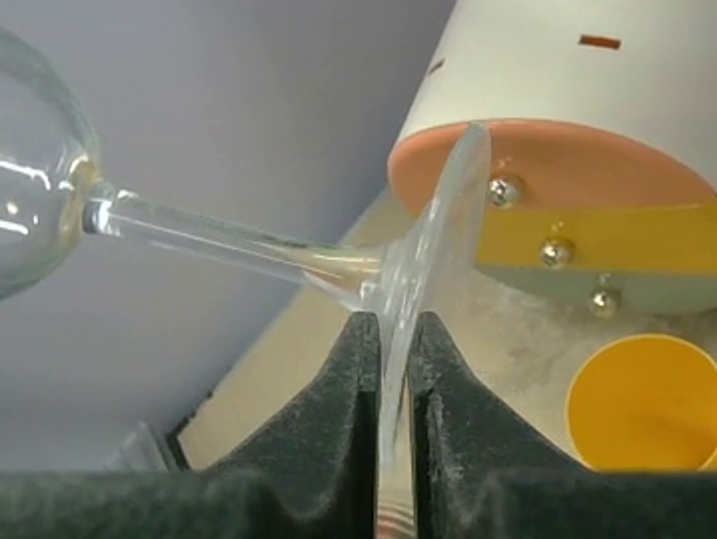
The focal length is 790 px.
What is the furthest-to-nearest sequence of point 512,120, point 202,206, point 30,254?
1. point 202,206
2. point 512,120
3. point 30,254

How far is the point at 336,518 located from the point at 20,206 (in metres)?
0.159

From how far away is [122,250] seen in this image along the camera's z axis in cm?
79.8

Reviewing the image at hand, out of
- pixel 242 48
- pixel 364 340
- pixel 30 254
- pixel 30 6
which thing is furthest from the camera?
pixel 242 48

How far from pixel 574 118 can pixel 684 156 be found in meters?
0.060

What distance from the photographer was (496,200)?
1.498 ft

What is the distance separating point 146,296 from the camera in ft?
2.736

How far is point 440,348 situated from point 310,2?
2.294ft

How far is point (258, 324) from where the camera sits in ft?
3.012

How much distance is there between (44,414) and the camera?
847 millimetres

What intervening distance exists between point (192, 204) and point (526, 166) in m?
0.455

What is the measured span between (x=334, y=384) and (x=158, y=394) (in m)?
0.833

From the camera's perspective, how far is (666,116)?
1.306 ft

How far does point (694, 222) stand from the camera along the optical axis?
16.75 inches

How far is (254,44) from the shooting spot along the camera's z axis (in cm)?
75.9

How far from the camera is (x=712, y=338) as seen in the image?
0.551 m

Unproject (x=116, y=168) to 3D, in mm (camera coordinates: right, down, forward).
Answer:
(-229, -96, 755)

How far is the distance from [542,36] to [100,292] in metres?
0.545

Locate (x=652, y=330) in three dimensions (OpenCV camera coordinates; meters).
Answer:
(0.223, 0.046, 0.584)

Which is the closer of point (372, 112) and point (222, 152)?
point (222, 152)

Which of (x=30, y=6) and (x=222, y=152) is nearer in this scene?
(x=30, y=6)

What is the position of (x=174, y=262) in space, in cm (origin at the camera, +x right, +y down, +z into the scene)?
(-19.0, -0.8, 83.1)
